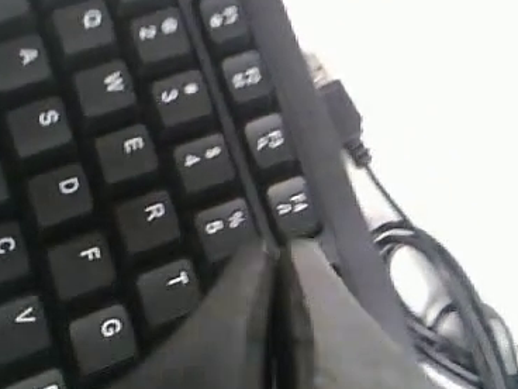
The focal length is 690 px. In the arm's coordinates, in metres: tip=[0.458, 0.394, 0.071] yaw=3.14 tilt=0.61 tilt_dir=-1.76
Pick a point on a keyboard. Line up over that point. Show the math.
Keyboard: pixel (69, 110)
Spot straight below the gripper: (227, 317)
Offset right in the picture: about -0.046 m
Offset up in the picture: about 0.055 m
Picture right, in the arm's axes = (cos(yaw), sin(yaw)) = (cos(3.14), sin(3.14)) = (-1.000, 0.002)
Picture up, in the arm's axes = (-sin(yaw), cos(yaw)) = (-0.002, -1.000)
Move = offset right * picture right + offset up * picture up = -0.046 * (-1.000, 0.002) + 0.055 * (-0.002, -1.000) = (0.046, -0.055) m
Target = tip + move = (0.458, 0.394) + (0.046, -0.055) = (0.504, 0.339) m
Length of the move = sqrt(0.046^2 + (-0.055)^2) = 0.072 m
Lined up before the move (within 0.02 m)? 0.072 >= 0.02, so no
